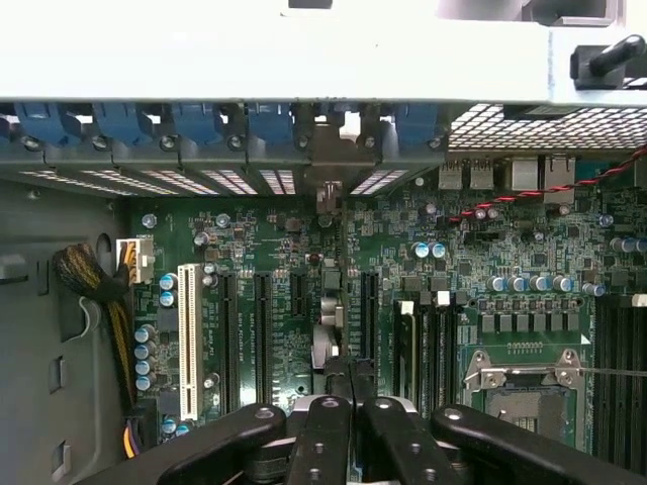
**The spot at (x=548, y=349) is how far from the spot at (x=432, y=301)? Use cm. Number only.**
8.2

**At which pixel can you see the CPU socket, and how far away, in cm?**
(x=527, y=379), 23.7 centimetres

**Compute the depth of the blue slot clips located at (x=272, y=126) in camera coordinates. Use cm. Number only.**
11.0

